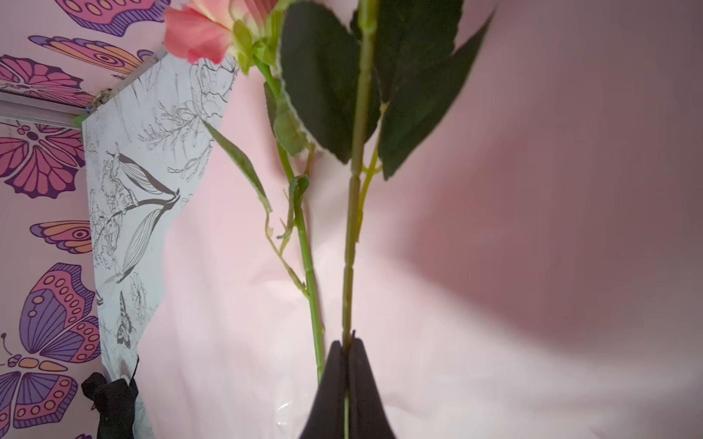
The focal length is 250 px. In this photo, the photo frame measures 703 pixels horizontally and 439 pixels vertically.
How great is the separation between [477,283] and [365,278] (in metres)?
0.054

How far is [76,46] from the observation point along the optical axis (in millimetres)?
291

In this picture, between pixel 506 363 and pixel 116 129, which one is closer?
pixel 506 363

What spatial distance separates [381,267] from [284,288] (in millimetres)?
77

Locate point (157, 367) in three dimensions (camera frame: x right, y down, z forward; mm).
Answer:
(-231, 177, 304)

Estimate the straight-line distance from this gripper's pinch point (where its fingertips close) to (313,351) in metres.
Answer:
0.076

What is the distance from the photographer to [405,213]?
0.398 ft

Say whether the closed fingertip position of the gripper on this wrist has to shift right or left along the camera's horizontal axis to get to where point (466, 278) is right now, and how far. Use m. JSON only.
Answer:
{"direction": "right", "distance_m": 0.054}

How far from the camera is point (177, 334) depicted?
0.268 metres

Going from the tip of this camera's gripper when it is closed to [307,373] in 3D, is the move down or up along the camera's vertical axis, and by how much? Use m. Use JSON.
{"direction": "down", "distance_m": 0.049}

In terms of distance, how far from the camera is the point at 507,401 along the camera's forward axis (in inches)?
4.00

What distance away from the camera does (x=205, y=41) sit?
0.130 meters

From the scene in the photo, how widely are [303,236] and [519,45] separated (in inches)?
5.13

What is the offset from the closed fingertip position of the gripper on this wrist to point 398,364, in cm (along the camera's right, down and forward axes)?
(2.8, 2.2, 3.3)

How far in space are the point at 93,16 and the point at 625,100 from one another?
0.409 m

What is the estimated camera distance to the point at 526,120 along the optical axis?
0.306 ft

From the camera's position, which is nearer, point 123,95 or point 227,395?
point 227,395

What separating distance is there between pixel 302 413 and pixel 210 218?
16.1 centimetres

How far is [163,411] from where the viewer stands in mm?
303

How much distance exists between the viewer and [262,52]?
13.4 cm

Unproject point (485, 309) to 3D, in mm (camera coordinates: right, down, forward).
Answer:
(59, 38, 104)

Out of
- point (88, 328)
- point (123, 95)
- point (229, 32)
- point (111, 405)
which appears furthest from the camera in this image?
point (88, 328)

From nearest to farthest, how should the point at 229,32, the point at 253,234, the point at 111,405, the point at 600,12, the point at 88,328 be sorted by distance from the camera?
the point at 600,12 < the point at 229,32 < the point at 253,234 < the point at 111,405 < the point at 88,328

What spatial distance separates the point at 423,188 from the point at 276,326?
138 millimetres

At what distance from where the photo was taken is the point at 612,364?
0.084m

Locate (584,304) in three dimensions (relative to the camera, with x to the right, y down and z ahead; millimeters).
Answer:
(85, 30, 87)
